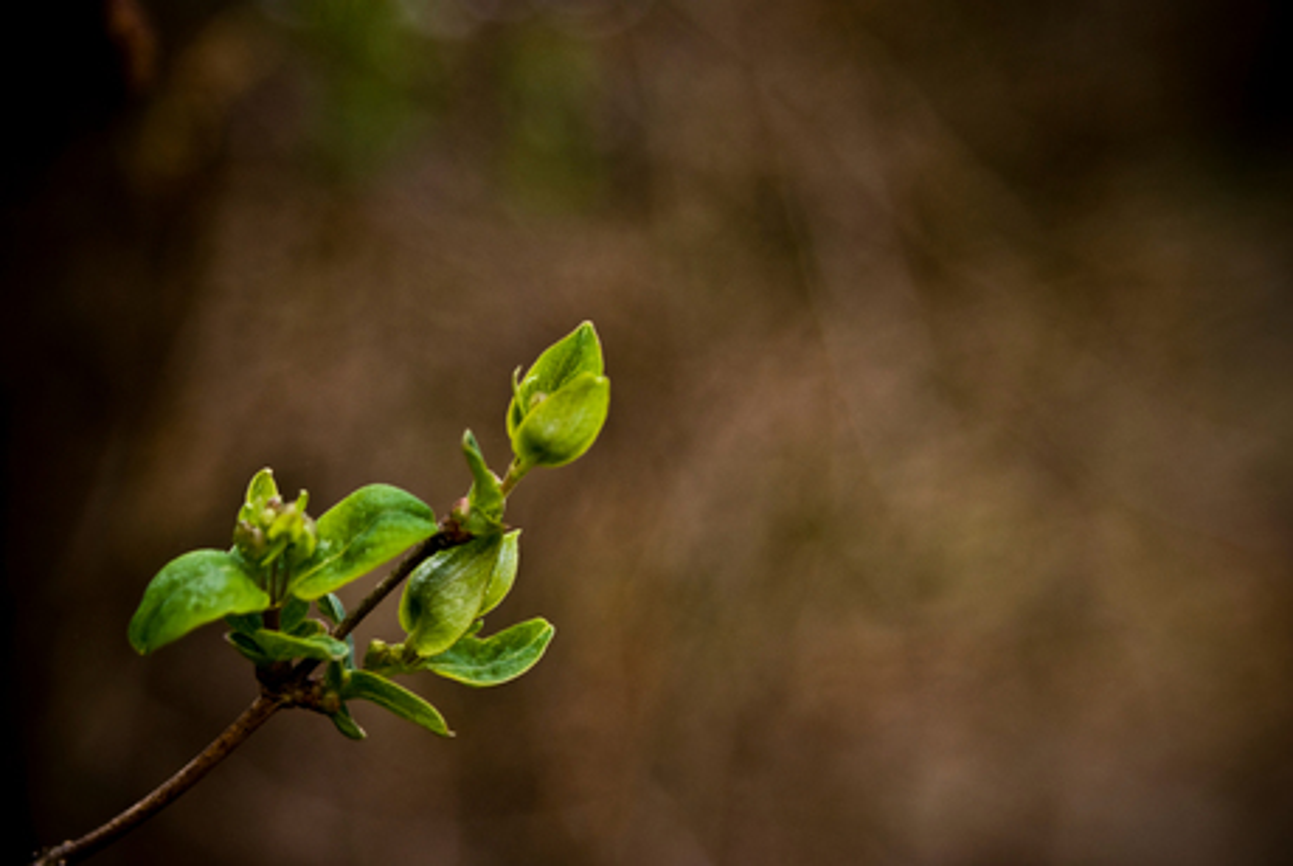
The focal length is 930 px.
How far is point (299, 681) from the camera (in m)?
0.120
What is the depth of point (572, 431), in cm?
11.4
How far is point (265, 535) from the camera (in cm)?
11.2
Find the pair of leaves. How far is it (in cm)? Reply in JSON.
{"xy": [310, 577], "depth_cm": 11.4}
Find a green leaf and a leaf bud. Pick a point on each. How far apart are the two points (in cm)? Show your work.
Green leaf: pixel (361, 538), depth: about 11.2 cm
Leaf bud: pixel (560, 403), depth: about 11.3 cm
Gap across the image: about 2.9 cm
Depth gap = 11.3 - 11.2 = 0.1 cm
Distance = sqrt(gap across the image^2 + depth gap^2) = sqrt(2.9^2 + 0.1^2) = 2.9 cm
